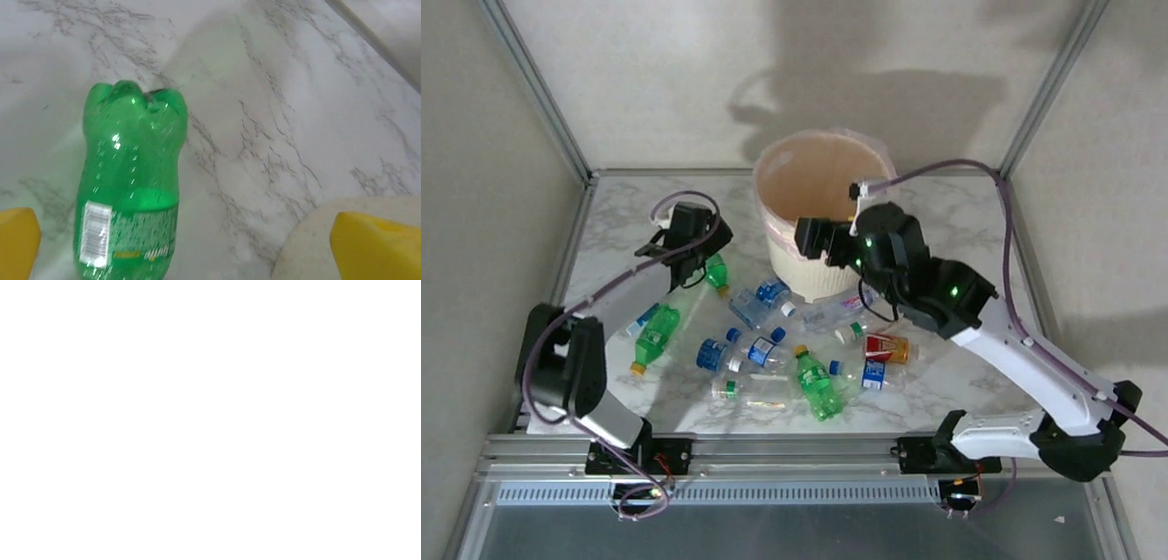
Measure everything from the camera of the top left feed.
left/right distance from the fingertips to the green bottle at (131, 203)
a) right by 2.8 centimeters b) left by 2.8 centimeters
b

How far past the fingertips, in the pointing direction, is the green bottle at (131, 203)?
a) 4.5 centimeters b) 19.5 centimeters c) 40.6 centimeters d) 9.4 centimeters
a

